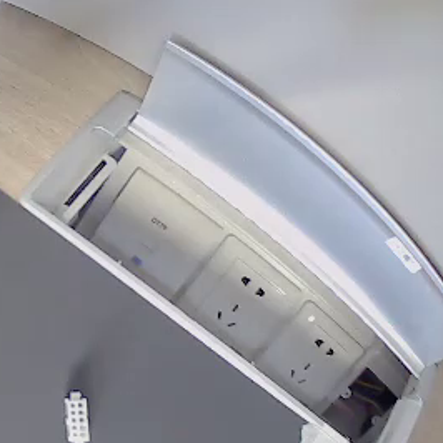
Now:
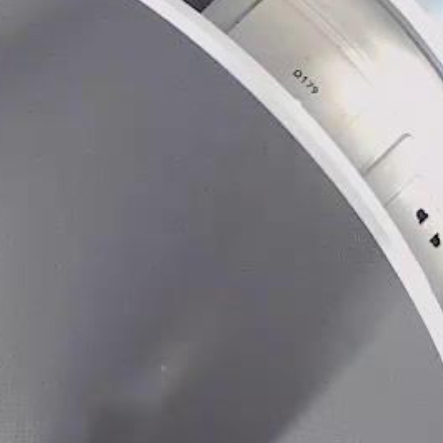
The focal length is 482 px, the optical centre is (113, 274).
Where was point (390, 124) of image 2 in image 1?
[215, 232]
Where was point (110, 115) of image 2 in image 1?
[57, 281]
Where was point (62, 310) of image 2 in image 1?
[51, 339]
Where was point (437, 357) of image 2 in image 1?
[201, 342]
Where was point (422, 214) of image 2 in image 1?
[245, 279]
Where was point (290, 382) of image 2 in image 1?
[125, 353]
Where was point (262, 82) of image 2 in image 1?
[103, 259]
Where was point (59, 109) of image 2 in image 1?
[41, 281]
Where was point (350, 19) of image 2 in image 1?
[184, 174]
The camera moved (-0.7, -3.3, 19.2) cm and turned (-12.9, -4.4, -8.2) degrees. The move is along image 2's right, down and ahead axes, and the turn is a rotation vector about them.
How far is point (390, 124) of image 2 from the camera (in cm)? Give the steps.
Match in image 1: (215, 232)
Lens distortion: too large to triangulate
Depth ≈ 16.5 cm
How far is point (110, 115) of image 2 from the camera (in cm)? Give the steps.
Match in image 1: (57, 281)
Lens distortion: too large to triangulate
Depth ≈ 7.7 cm
